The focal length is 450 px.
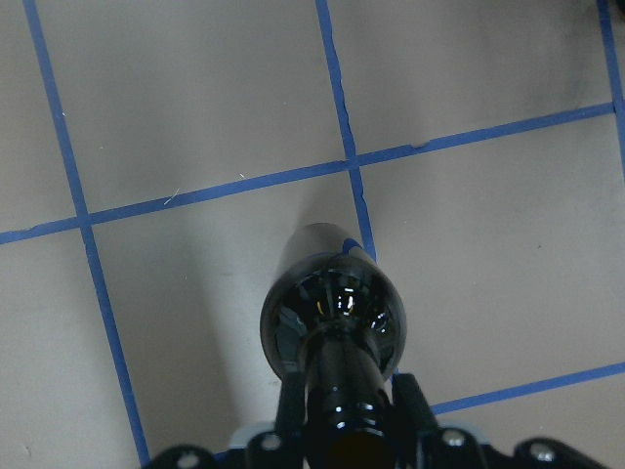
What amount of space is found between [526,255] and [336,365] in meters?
0.312

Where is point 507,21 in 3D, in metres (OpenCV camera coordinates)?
(0.165, -0.184, 0.393)

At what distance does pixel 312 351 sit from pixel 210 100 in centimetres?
27.7

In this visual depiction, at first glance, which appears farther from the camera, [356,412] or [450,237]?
[450,237]

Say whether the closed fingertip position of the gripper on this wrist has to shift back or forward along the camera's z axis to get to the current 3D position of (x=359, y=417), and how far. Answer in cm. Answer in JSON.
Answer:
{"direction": "back", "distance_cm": 3.0}

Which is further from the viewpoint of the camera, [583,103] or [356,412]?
[583,103]

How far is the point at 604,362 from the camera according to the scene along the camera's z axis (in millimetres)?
423

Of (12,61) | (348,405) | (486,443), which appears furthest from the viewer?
(12,61)

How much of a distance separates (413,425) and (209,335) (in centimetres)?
31.3

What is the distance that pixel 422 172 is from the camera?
40.2 cm

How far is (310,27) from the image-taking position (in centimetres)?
38.8

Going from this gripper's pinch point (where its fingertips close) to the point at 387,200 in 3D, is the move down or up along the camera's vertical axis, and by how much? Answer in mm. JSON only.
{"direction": "up", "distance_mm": 88}

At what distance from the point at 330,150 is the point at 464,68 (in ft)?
0.451

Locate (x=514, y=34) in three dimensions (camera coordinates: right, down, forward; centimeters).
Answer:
(17.1, -17.3, 39.4)

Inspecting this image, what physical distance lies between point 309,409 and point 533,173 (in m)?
0.346

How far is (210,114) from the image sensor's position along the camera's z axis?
392mm

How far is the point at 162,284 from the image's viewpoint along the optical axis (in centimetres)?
40.4

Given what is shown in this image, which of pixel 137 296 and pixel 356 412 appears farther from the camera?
pixel 137 296

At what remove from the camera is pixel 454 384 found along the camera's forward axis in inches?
16.54

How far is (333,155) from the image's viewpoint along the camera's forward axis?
1.307ft

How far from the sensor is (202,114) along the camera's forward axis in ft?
1.286

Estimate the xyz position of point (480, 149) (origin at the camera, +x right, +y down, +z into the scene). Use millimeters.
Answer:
(145, -73, 402)

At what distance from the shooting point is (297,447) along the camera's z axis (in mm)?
115

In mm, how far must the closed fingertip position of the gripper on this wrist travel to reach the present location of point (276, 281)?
81

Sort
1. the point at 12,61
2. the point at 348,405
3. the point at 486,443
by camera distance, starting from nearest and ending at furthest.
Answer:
the point at 486,443 → the point at 348,405 → the point at 12,61

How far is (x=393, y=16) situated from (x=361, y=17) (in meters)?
0.027

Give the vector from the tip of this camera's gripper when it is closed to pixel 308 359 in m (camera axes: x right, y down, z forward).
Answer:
(-0.015, -0.007, 0.027)
